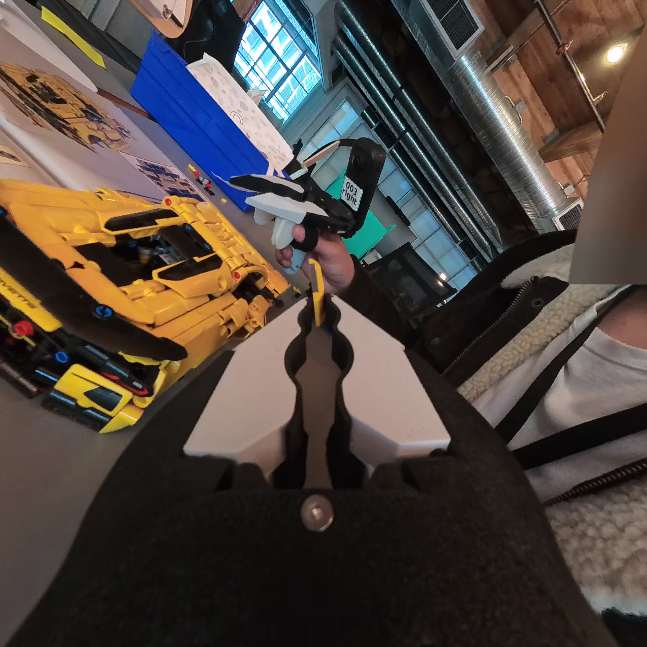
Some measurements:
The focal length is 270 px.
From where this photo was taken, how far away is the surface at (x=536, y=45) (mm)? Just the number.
2846
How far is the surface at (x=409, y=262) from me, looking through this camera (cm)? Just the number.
151.1
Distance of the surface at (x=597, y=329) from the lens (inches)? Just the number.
10.6
